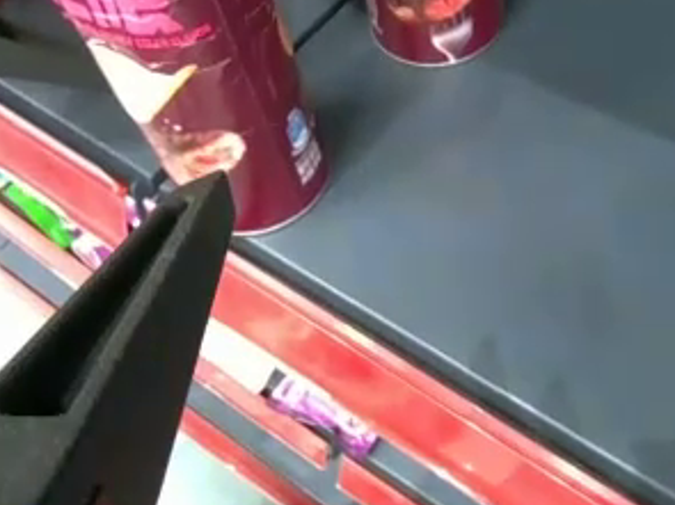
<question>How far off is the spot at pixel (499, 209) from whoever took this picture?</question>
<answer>The distance from the camera to the spot at pixel (499, 209) is 12.0 inches.</answer>
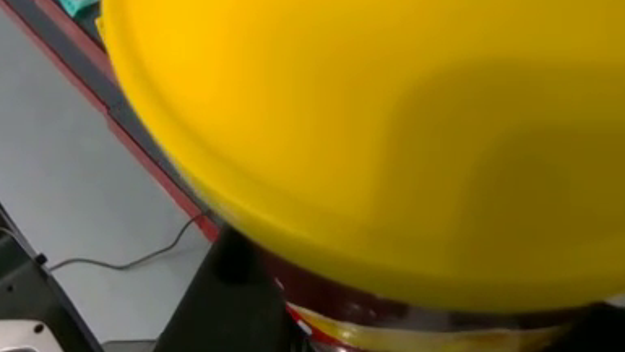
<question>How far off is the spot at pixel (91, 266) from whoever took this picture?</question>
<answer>The distance from the camera to the spot at pixel (91, 266) is 52.0 inches.</answer>
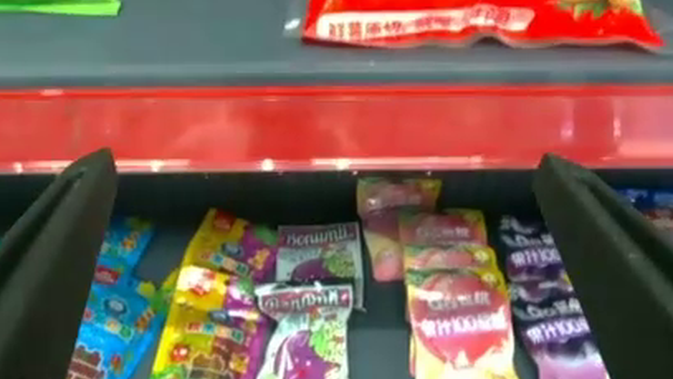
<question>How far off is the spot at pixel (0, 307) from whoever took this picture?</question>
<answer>The distance from the camera to the spot at pixel (0, 307) is 3.1 inches.</answer>
